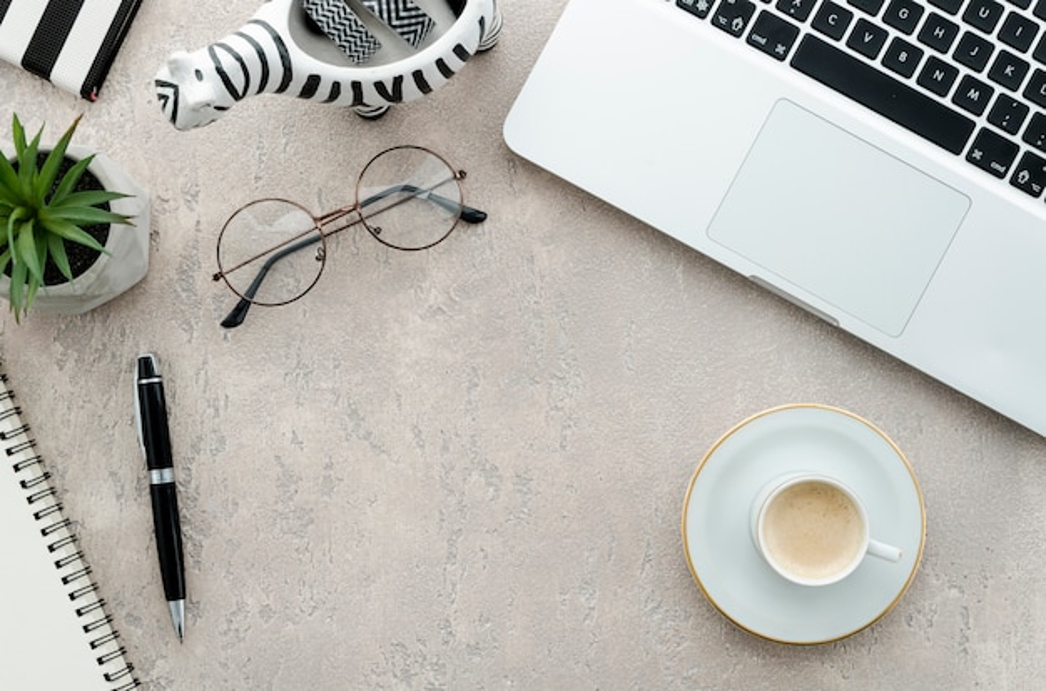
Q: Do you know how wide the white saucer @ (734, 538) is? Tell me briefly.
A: 4.7 inches
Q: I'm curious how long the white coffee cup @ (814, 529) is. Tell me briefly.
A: Probably 3.0 inches.
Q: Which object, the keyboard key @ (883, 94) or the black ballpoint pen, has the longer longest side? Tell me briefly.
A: The black ballpoint pen, in real size.
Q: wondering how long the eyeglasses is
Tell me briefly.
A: About 5.3 inches, I think.
